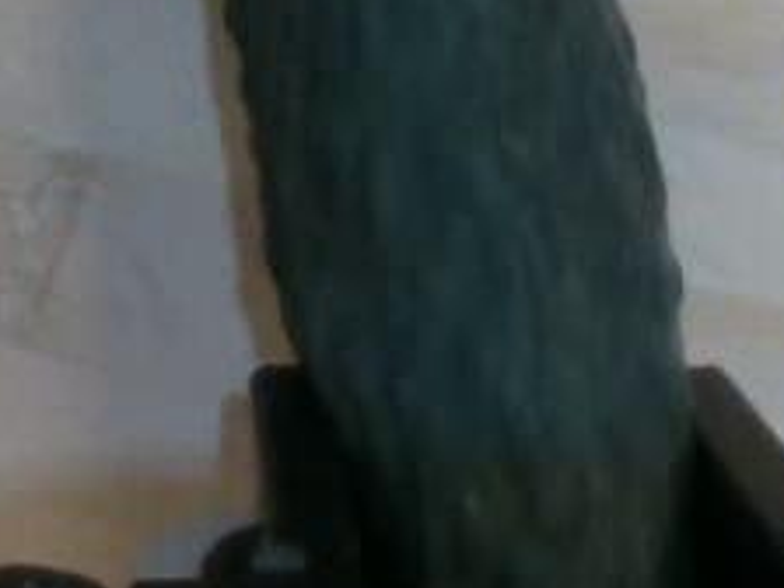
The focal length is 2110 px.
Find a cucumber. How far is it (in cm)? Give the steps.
Pixel: (442, 166)
Endpoints: (240, 89), (621, 14)
Apparent size = sqrt((621 - 240)**2 + (89 - 14)**2) = 388 px
Real size ~ 3.2 cm
Distance from the camera = focal length * real size / apparent size = 2110 * 3.2 / 388 = 17.4 cm
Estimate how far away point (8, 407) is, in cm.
24.2
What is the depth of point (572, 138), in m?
0.17
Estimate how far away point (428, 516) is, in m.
0.15
